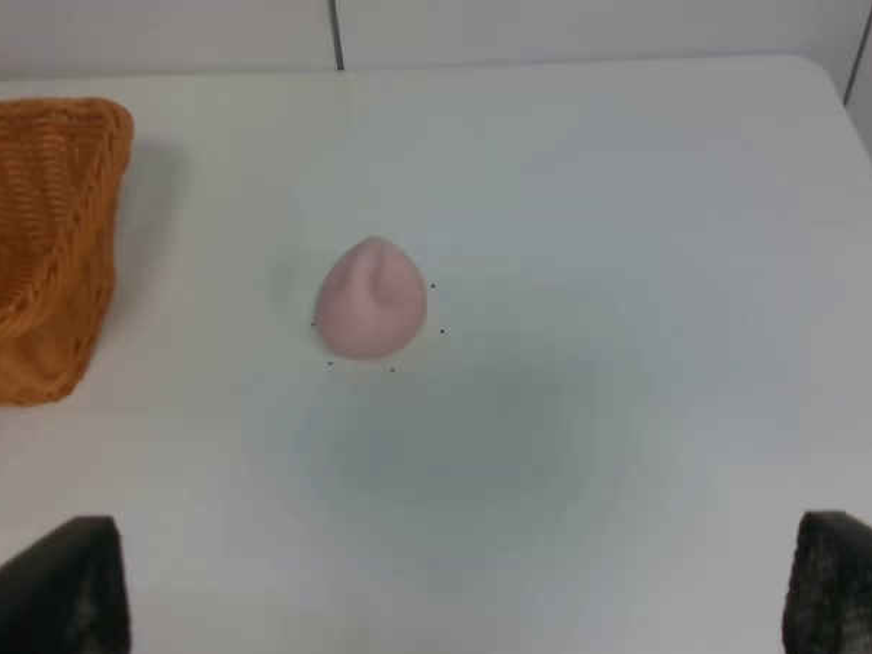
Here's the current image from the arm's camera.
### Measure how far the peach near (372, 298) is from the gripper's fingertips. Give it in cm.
That's about 36.1 centimeters.

